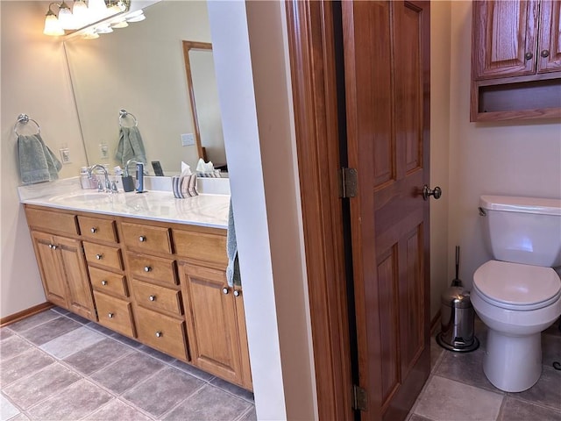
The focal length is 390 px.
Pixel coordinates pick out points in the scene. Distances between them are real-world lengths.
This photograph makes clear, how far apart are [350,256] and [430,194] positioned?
0.57 meters

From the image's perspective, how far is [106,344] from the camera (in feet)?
7.95

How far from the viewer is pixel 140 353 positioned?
2.28 metres

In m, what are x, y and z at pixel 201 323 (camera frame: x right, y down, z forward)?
(-0.37, 0.52, 1.80)

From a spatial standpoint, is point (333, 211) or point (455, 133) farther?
point (455, 133)

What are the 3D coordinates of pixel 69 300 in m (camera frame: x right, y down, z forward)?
(-1.47, 0.63, 2.71)

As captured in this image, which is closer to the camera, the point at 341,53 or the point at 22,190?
the point at 341,53

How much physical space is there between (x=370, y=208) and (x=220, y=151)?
1302 millimetres

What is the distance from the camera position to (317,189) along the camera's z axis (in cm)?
107

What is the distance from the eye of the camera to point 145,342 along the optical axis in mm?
2174

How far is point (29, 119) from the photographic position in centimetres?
282

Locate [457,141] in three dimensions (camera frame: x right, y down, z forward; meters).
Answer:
(0.98, -0.38, 2.16)

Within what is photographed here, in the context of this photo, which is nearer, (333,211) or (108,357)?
(333,211)

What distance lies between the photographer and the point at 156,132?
263 centimetres

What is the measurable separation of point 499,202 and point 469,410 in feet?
3.19

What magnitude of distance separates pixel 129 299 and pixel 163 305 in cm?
34

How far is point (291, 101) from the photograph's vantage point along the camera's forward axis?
3.38ft

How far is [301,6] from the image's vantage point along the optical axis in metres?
0.97

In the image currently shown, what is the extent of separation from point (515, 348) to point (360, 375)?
2.77ft

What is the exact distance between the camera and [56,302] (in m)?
2.87

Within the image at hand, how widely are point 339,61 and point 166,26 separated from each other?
166 cm

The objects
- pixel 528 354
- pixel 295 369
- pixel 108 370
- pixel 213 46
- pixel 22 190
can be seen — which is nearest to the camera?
pixel 213 46

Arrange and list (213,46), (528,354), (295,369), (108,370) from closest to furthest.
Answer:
(213,46) < (295,369) < (528,354) < (108,370)
